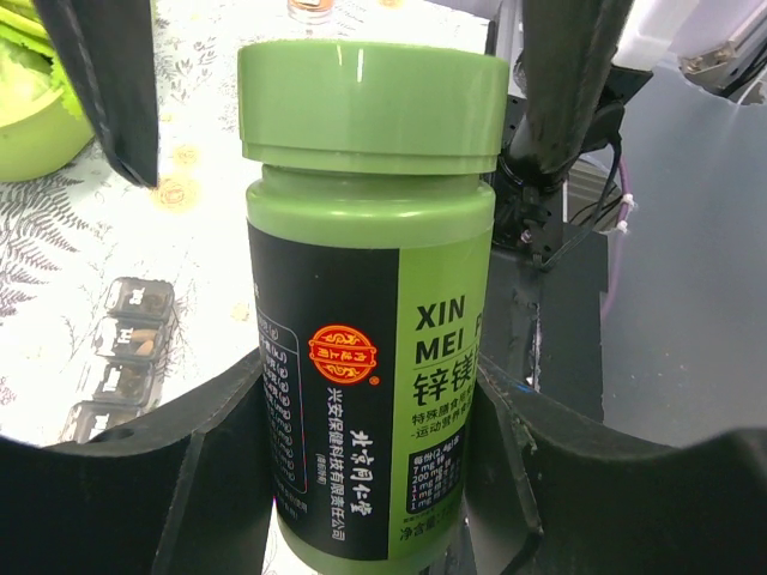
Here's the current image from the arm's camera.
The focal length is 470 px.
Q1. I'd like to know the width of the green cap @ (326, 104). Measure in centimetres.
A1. around 1.7 cm

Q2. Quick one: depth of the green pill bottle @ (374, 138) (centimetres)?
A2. around 6.8 cm

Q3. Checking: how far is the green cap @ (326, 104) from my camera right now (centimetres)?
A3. around 6.7 cm

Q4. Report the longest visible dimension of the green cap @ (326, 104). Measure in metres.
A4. around 0.044 m

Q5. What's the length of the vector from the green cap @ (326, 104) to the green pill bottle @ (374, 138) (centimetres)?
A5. around 0.8 cm

